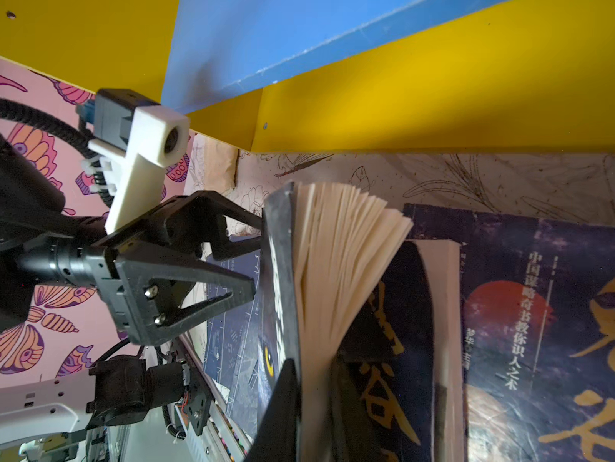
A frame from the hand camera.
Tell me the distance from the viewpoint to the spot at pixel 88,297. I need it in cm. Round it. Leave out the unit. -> 64
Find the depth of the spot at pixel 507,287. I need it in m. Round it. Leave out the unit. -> 0.14
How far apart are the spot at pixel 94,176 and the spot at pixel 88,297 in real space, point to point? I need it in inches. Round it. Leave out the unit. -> 24
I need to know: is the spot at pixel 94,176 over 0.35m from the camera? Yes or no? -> no
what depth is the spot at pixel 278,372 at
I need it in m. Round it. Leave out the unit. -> 0.09
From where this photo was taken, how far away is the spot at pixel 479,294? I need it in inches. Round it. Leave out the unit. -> 6
